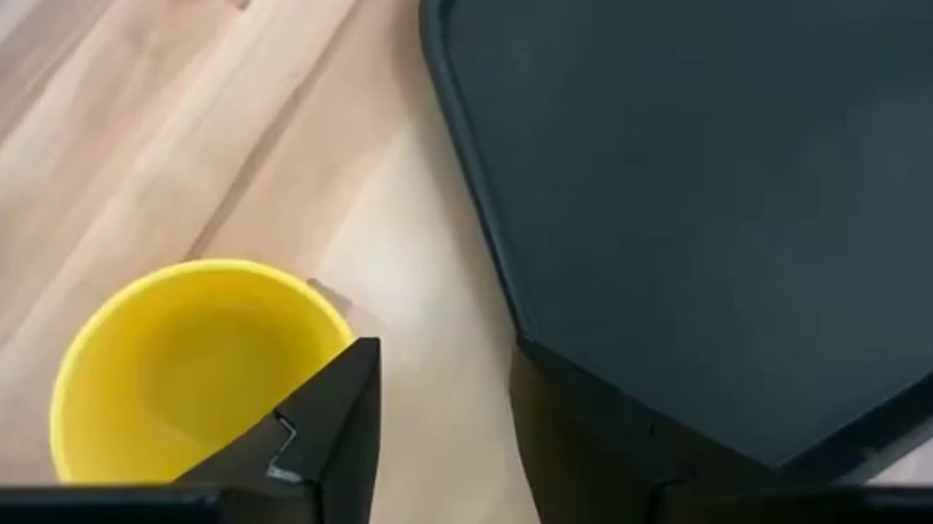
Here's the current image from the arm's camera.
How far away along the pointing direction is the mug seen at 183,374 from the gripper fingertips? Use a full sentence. The mug seen at 183,374 lies ahead of the gripper tips, along the gripper axis, by 4.6 in.
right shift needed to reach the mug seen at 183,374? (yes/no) no
